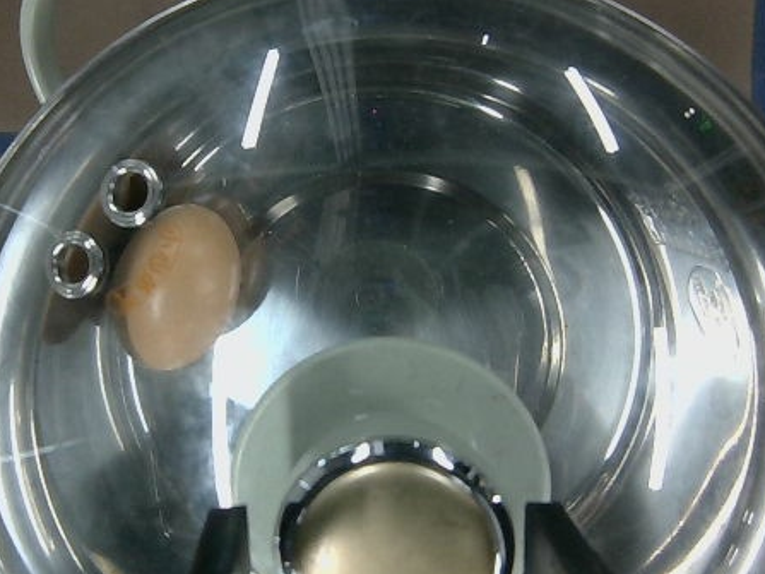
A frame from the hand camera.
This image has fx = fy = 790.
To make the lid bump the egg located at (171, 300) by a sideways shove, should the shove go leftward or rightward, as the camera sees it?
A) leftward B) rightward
A) leftward
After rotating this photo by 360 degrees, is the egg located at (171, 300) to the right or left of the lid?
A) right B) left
B) left
